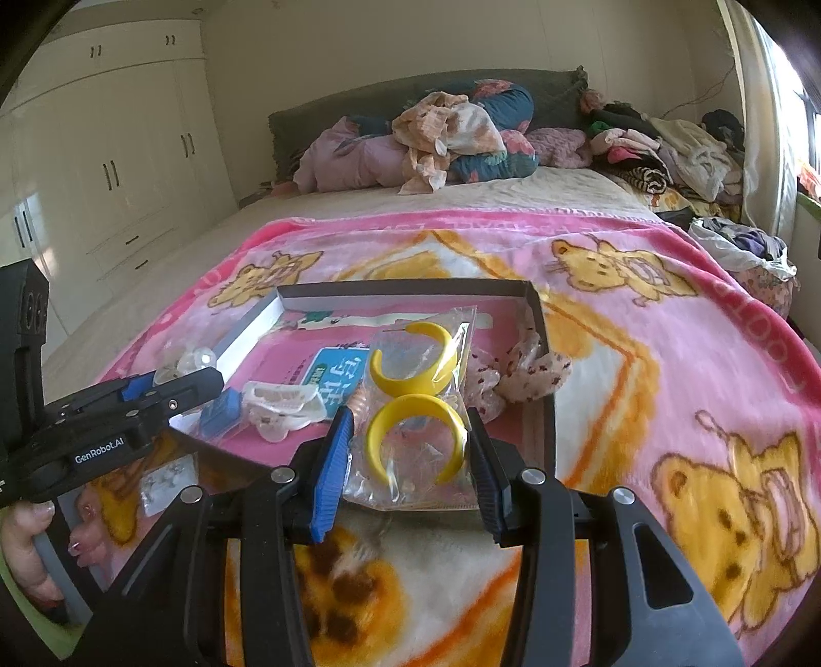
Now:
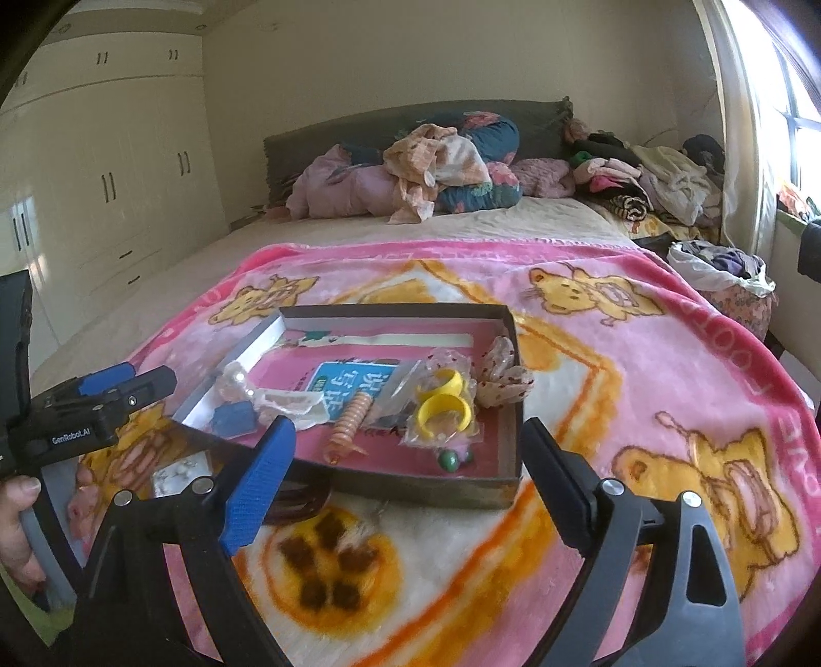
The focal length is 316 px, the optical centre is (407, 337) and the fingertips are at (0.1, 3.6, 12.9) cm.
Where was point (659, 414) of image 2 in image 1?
[699, 414]
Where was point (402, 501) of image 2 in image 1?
[407, 521]
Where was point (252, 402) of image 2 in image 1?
[240, 398]
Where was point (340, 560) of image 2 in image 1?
[335, 588]
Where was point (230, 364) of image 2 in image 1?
[224, 351]
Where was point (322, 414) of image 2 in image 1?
[318, 410]
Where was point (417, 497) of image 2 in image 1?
[425, 516]
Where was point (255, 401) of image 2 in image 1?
[243, 397]
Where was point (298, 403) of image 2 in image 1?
[291, 398]
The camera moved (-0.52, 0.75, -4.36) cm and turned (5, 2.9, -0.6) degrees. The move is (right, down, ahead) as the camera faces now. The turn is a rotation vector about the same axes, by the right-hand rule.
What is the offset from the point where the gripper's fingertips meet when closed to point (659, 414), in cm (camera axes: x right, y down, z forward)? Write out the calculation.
Match in image 1: (699, 414)
Lens distortion: too large to triangulate
Depth ≈ 20.9 cm
Right of the camera ≈ 22.6 cm
Down from the camera ≈ 6.9 cm
From the fingertips = (right, down, depth) - fingertips = (22.6, 6.9, 20.9) - (0.1, 3.6, 12.9) = (22.5, 3.3, 8.0) cm
Would closing now pinch that exact spot? no
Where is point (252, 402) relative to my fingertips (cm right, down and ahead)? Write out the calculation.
Match in image 1: (240, 398)
Lens distortion: large, but it has little effect on this depth
With the camera's turn undone = (240, 398) rotated by (-5, -2.9, 0.6) degrees = (214, 427)
Disparity in x = 214 - 252 = -38 px
Pixels from centre = 214 - 407 = -193 px
Depth = (focal length * move right - pixels from centre * move ahead) / disparity = (316 * (-0.52) - (-193) * (-4.36)) / (-38) = (-164.32 - 841.48) / (-38) = -1005.8 / (-38) = 26.5 cm
Right of the camera ≈ -14.5 cm
Down from the camera ≈ 6.0 cm
From the fingertips = (right, down, depth) - fingertips = (-14.5, 6.0, 26.5) - (0.1, 3.6, 12.9) = (-14.6, 2.4, 13.6) cm
Would closing now pinch that exact spot? no
